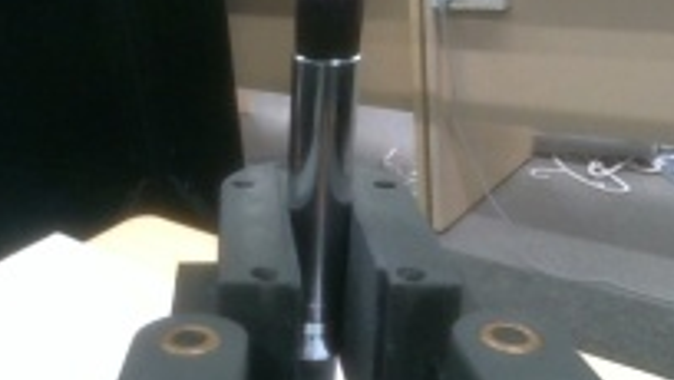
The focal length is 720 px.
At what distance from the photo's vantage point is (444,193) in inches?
69.35

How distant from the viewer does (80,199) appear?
141.3cm

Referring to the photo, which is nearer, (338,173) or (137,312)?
(338,173)

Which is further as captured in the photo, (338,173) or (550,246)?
(550,246)

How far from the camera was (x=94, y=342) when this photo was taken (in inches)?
18.64

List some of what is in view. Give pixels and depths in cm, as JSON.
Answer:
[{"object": "brush", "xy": [325, 130], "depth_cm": 8.5}]

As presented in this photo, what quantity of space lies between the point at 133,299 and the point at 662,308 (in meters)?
1.270

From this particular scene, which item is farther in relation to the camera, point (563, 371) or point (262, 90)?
point (262, 90)

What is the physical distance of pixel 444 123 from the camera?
168.5 cm

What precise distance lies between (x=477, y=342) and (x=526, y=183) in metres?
1.995

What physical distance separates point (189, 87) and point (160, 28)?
127 millimetres

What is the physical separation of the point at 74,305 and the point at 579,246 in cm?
141.4

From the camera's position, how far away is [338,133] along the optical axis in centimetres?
8.6

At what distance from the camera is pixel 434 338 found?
3.04 inches

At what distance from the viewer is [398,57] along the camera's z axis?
1.624 metres

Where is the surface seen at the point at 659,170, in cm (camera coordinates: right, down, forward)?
(84.2, -5.4, 202.7)

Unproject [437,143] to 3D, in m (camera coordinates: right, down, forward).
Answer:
(0.225, -0.107, 1.697)

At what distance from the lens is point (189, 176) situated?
57.75 inches
